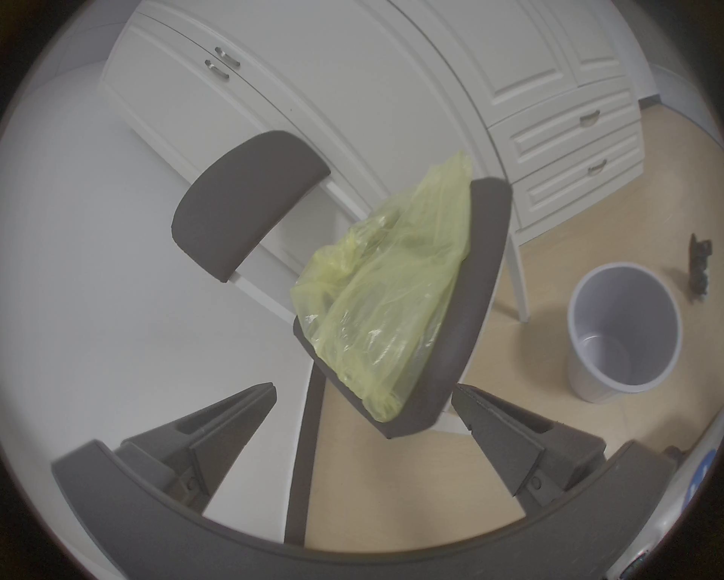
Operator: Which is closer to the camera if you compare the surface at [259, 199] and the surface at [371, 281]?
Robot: the surface at [371, 281]
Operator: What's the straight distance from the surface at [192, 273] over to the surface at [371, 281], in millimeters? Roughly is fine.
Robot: 799 millimeters
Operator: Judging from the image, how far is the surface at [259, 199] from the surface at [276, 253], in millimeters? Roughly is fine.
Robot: 342 millimeters
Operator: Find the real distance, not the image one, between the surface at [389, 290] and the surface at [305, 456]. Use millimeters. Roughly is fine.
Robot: 827 millimeters
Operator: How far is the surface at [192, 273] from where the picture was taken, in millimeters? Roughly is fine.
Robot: 616 millimeters
